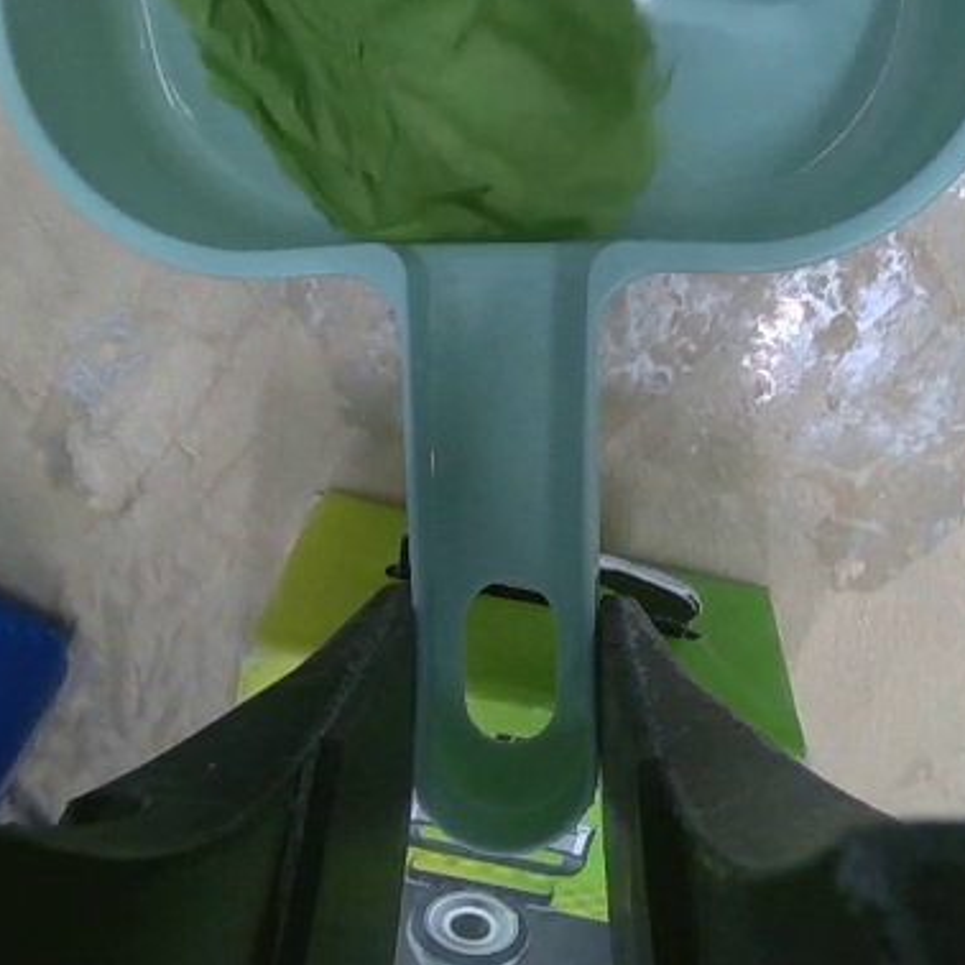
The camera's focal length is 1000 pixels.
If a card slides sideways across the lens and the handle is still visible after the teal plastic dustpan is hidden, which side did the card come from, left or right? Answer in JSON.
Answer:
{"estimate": "right"}
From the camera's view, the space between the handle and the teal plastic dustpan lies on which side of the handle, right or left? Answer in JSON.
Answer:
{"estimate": "right"}
